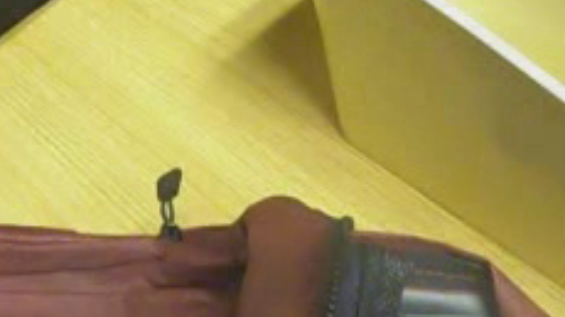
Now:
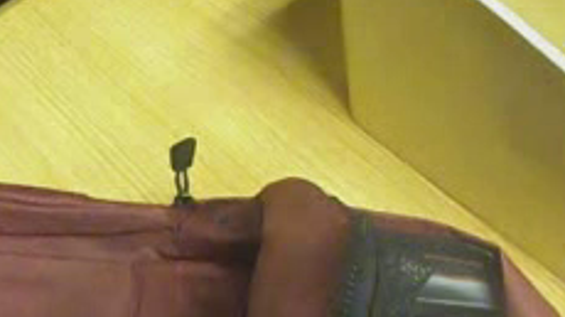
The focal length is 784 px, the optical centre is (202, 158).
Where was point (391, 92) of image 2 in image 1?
[378, 108]
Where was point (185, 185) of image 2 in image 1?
[171, 214]
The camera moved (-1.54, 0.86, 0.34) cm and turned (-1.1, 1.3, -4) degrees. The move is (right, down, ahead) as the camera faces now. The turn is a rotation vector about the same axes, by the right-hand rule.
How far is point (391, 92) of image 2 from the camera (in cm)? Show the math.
Same point in image 1: (378, 108)
Lens distortion: too large to triangulate
Estimated depth ~ 41.1 cm
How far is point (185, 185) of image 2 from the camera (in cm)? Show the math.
Same point in image 1: (171, 214)
Lens distortion: too large to triangulate
Estimated depth ~ 45.6 cm
